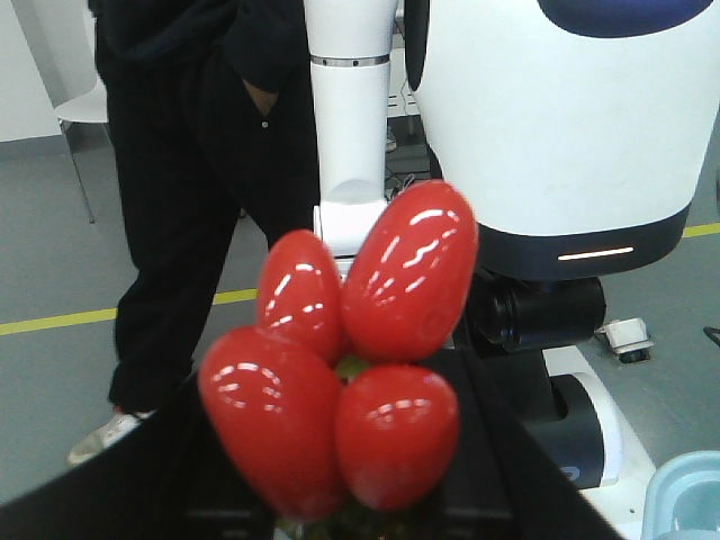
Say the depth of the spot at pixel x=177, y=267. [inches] 41.4 inches from the camera.
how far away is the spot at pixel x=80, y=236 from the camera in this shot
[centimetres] It's roughly 250.4 centimetres from the lens.
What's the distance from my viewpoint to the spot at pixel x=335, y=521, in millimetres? Looks like 85 millimetres.
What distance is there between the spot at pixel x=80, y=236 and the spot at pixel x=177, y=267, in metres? That's roughly 1.695 metres.
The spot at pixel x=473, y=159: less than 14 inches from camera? No
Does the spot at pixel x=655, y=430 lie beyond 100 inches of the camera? No
